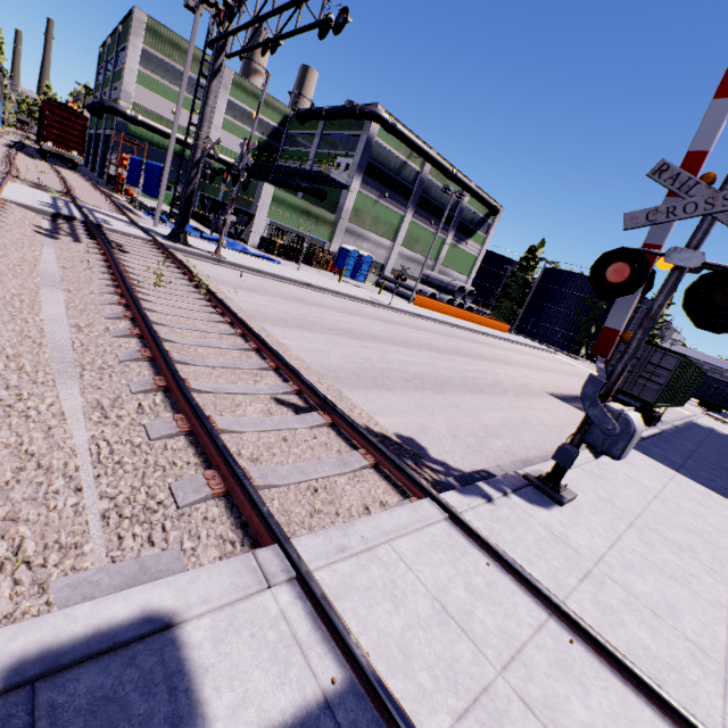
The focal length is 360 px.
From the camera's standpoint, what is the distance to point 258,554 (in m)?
2.80

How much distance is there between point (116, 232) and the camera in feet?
45.5

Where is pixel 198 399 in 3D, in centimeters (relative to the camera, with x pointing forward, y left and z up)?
(492, 224, -48)

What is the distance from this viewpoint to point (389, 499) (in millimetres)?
4383

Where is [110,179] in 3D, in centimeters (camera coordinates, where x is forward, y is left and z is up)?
(3450, 2399, 1752)

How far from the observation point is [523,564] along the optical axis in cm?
391

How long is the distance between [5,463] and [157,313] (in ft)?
16.6

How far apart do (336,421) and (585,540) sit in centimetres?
376

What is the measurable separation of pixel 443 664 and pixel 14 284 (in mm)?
8417

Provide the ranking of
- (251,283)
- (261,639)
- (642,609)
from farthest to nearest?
(251,283), (642,609), (261,639)

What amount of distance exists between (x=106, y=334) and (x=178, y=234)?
41.4ft

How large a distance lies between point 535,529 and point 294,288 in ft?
51.7

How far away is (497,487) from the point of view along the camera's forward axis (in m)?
5.32

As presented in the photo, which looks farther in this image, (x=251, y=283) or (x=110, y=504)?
(x=251, y=283)

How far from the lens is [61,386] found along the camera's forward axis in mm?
4316

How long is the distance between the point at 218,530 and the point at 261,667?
47.2 inches

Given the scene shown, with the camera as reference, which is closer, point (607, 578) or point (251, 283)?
point (607, 578)

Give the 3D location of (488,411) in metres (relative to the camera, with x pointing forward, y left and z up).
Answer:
(10.10, -3.46, -1.31)

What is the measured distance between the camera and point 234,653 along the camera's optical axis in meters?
2.15

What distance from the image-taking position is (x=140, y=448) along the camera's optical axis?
3732 millimetres

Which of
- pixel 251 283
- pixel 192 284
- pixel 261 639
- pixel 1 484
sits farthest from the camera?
pixel 251 283

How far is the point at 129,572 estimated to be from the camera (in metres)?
2.55

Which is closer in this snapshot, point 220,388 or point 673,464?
point 220,388
